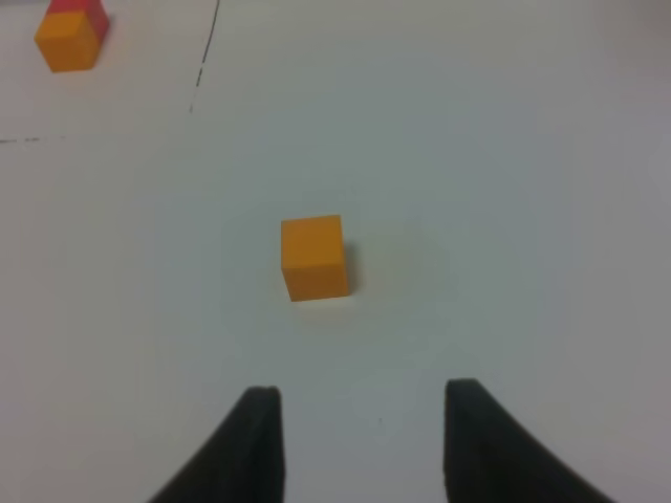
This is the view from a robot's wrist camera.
Grasp planning: width of the orange cube in mm? -> 39 millimetres
Let me know the depth of the orange cube. Give it in mm. -> 390 millimetres
